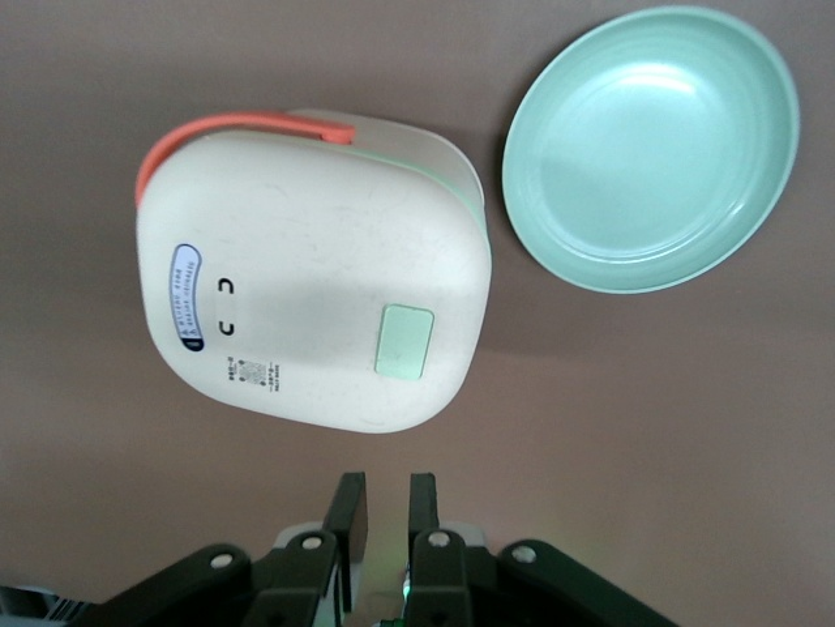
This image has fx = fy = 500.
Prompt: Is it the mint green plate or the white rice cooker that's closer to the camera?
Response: The white rice cooker

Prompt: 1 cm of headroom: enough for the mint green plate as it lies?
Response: Nope

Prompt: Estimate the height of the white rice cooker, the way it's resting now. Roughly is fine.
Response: Approx. 19 cm

